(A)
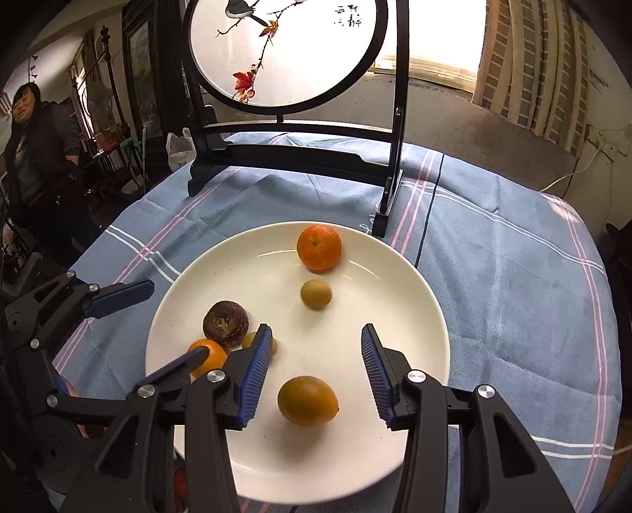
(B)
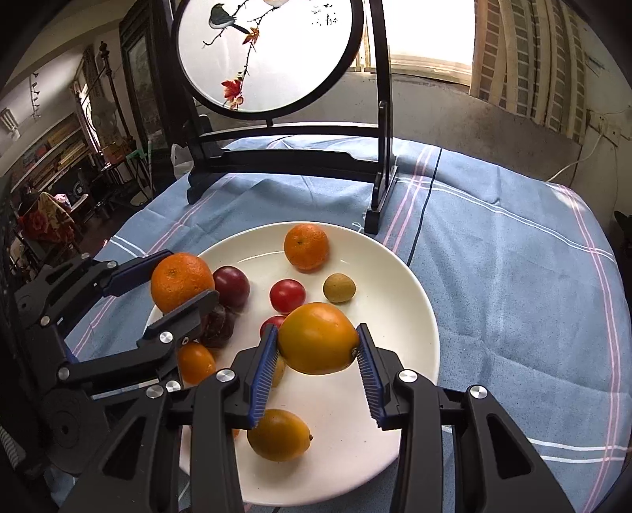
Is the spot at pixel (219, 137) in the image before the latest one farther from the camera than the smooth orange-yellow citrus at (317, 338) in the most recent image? yes
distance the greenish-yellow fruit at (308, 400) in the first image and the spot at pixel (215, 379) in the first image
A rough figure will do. 84 millimeters
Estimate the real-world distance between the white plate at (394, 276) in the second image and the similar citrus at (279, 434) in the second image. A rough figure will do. 153 millimeters
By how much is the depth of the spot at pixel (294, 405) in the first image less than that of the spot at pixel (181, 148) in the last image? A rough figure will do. 860 millimeters
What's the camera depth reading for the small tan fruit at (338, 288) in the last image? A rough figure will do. 205 millimeters
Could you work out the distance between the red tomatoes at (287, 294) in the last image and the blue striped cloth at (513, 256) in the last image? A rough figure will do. 269 millimeters
